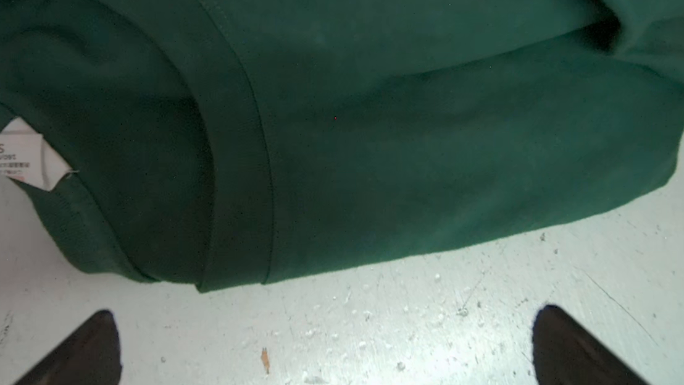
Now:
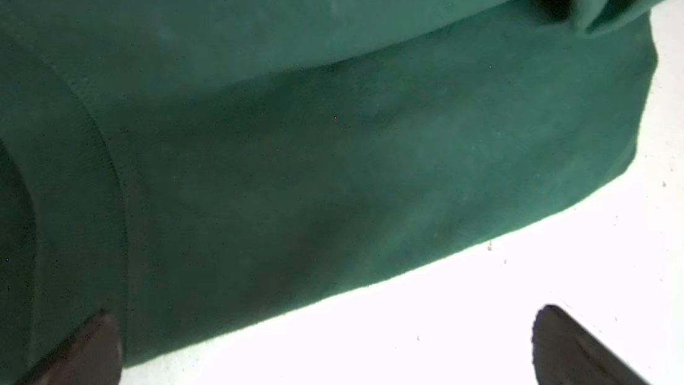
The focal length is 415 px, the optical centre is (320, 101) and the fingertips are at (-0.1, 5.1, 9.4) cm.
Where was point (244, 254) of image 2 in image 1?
[351, 212]
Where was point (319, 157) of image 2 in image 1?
[411, 143]
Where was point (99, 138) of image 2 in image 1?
[257, 113]
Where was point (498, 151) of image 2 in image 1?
[555, 153]
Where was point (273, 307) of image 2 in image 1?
[372, 255]
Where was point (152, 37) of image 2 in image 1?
[310, 42]
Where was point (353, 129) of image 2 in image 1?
[438, 124]
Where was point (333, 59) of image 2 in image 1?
[430, 68]
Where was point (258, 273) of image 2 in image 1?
[360, 228]
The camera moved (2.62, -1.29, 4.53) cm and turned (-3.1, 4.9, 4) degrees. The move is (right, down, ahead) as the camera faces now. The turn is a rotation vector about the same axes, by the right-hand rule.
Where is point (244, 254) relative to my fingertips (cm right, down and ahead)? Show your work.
In image 1: (351, 212)
Lens distortion: small
Corrected for the turn = (351, 212) rotated by (3.1, -4.9, -4) degrees = (322, 187)
Parallax in x = 322 - 244 = 78 px
Pixels from centre = 322 - 320 = 2 px
Depth = (focal length × move right - pixels from centre × move ahead) / parallax = (415 × 2.62 - 2 × 4.53) / 78 = (1087.3 - 9.06) / 78 = 1078.24 / 78 = 13.8 cm
Right of the camera ≈ -2.5 cm
Down from the camera ≈ 4.8 cm
Offset = (right, down, depth) - fingertips = (-2.5, 4.8, 13.8) - (-0.1, 5.1, 9.4) = (-2.4, -0.3, 4.4) cm
Is that point where the fingertips would close? no
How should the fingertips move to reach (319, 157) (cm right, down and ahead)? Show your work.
In image 1: (411, 143)
Lens distortion: small
Corrected for the turn = (411, 143) rotated by (3.1, -4.9, -4) degrees = (376, 115)
Parallax in x = 376 - 319 = 57 px
Pixels from centre = 376 - 320 = 56 px
Depth = (focal length × move right - pixels from centre × move ahead) / parallax = (415 × 2.62 - 56 × 4.53) / 57 = (1087.3 - 253.68) / 57 = 833.62 / 57 = 14.6 cm
Right of the camera = (x - centre x) × depth / focal length = (319 - 320) × 14.6 / 415 = 0.0 cm
Down from the camera = (y - centre y) × depth / focal length = (157 - 101) × 14.6 / 415 = 2.0 cm
Offset = (right, down, depth) - fingertips = (0.0, 2.0, 14.6) - (-0.1, 5.1, 9.4) = (0.1, -3.1, 5.2) cm
Is that point where the fingertips would close? no
